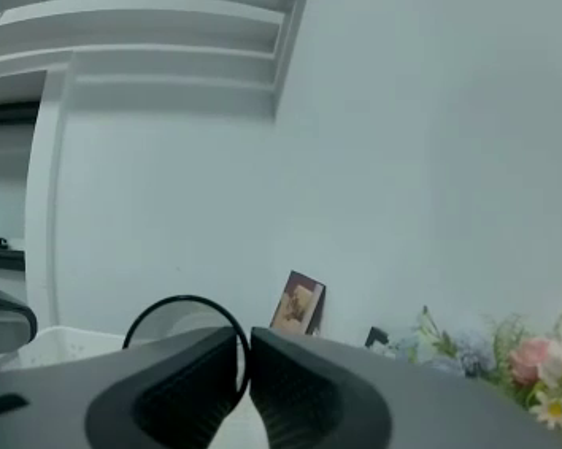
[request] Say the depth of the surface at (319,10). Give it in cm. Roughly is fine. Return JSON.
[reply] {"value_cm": 59}
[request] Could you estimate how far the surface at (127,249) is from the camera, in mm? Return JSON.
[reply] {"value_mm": 820}
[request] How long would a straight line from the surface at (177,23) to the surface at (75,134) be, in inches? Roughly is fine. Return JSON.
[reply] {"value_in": 27}
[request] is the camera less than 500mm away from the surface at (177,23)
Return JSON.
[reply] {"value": false}
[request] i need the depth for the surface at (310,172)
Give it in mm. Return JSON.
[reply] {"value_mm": 698}
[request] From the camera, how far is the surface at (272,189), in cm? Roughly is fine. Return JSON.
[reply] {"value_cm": 101}
